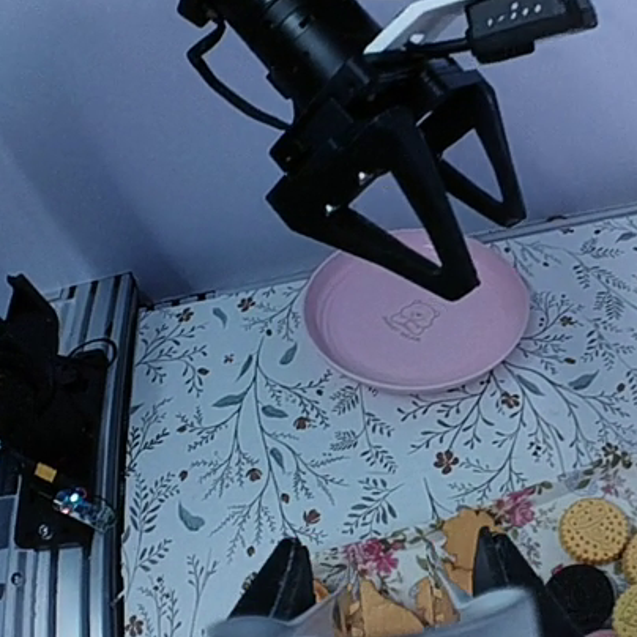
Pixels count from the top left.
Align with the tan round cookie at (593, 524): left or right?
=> Right
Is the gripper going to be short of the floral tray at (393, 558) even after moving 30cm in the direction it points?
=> Nope
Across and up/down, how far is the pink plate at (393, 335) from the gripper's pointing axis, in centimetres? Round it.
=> Right 1cm / down 15cm
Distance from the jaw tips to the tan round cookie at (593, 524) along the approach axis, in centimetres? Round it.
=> About 15cm
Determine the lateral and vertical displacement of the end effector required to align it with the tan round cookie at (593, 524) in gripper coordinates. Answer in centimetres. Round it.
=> Right 14cm / down 19cm
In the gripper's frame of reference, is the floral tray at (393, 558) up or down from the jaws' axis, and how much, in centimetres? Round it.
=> Down 21cm
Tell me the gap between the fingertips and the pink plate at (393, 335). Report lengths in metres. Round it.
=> About 0.37m
